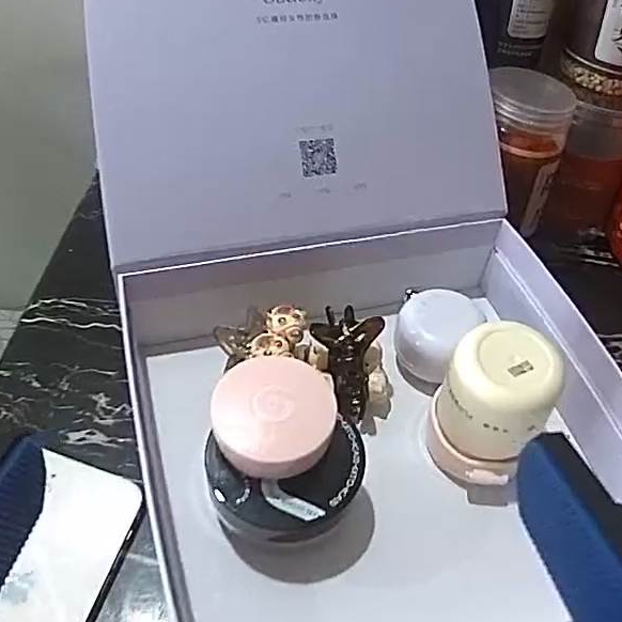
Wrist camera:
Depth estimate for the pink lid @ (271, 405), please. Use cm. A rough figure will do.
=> 25 cm, roughly.
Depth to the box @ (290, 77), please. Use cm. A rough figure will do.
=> It's roughly 34 cm from the lens.
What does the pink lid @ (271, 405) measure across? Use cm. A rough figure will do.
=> Around 5 cm, I'd say.
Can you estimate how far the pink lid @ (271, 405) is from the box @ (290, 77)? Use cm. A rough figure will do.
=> Roughly 17 cm in a straight line.
